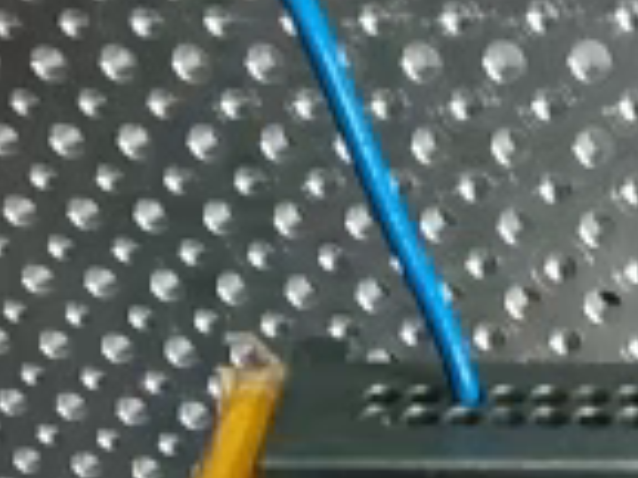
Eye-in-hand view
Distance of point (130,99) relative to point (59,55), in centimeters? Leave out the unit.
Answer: 2.3
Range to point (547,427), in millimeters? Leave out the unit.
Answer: 119
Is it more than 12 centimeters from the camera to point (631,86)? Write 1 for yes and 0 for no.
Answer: 1
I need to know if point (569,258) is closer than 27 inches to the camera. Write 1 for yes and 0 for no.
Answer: 1
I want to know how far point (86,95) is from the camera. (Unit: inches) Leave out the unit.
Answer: 14.0
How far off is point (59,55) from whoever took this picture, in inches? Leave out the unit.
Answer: 14.0
